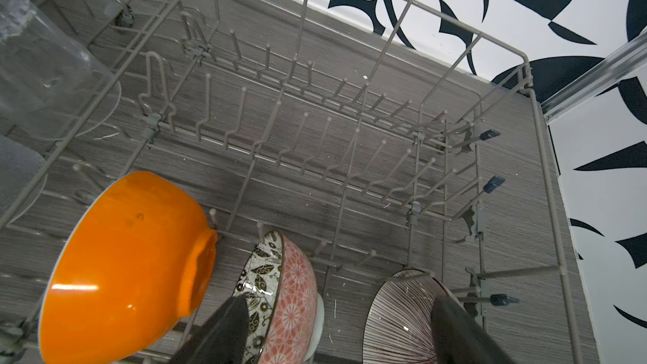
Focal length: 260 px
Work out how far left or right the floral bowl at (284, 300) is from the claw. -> 3.8 centimetres to the left.
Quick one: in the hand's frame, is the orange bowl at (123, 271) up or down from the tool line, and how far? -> 2.4 centimetres down.
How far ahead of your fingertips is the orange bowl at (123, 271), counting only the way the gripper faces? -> 3.6 centimetres.
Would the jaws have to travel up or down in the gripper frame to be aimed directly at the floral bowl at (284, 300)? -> Down.
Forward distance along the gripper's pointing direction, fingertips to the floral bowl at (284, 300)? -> 4.4 centimetres.
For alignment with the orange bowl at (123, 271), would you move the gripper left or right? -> Left.
